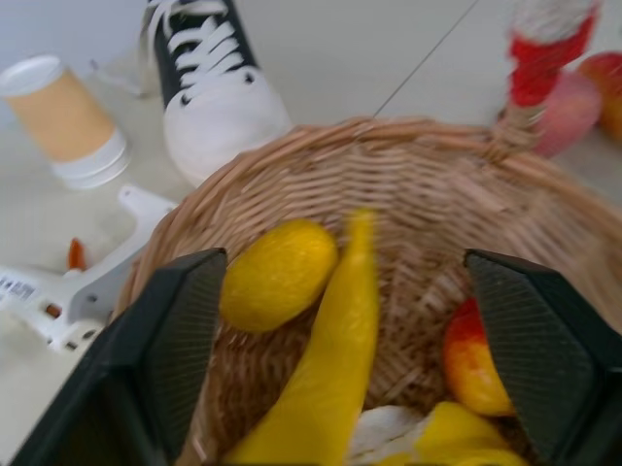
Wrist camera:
### Planning a pinch grasp on the lemon at [279, 276]: how wide is it? (Unit: mm)
About 45 mm

### How far is the lemon at [279, 276] from where the picture was taken? (Unit: mm)
About 199 mm

### How far does the lemon at [279, 276] extend at its longest? (Unit: mm)
About 71 mm

